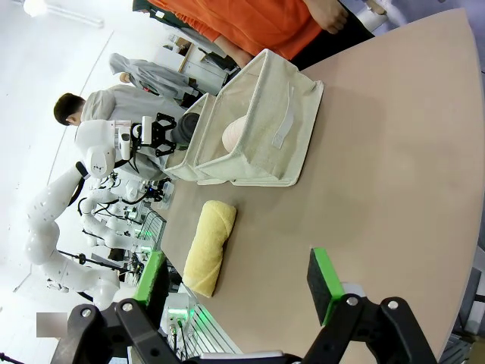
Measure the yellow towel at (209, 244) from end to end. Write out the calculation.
True span ≈ 21.5 cm
Endpoints: (195, 292), (222, 202)
Apparent span = √((222 − 195)² + (292 − 202)²) = 94 px
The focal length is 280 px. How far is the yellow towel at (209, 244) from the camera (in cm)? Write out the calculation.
Distance from the camera = focal length × true span / apparent span = 280 × 21.5 / 94 = 64.0 cm
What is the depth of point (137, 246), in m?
2.020
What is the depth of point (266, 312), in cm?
43.1
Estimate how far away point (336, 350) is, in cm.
7.4
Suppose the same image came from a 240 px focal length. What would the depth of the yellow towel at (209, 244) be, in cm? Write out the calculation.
Distance from the camera = focal length × true span / apparent span = 240 × 21.5 / 94 = 54.9 cm
